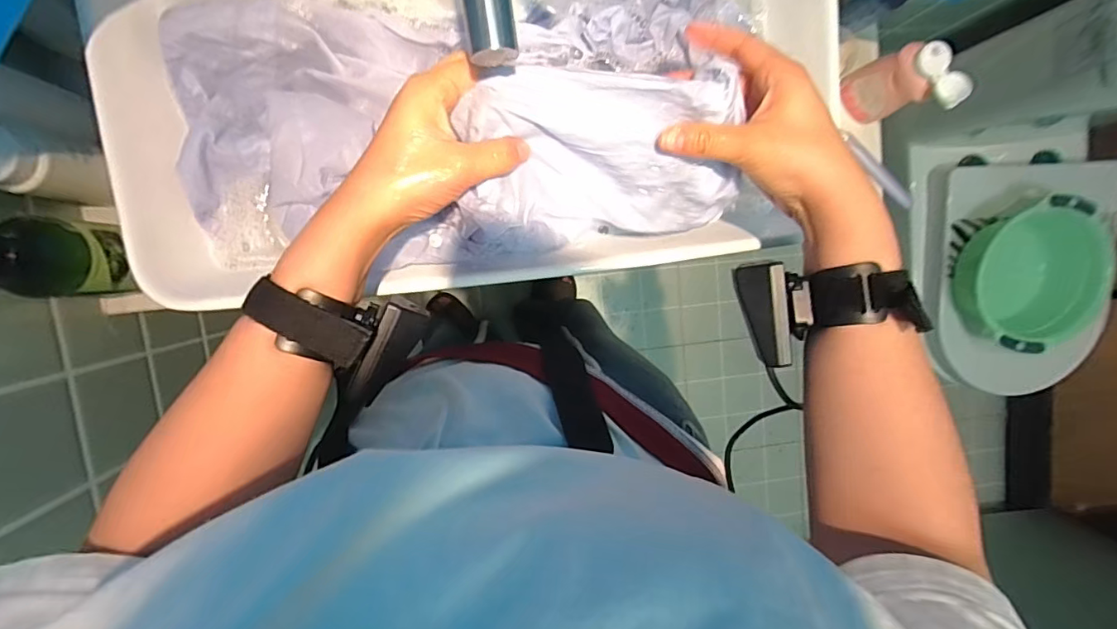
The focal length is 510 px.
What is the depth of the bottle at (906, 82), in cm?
47.7
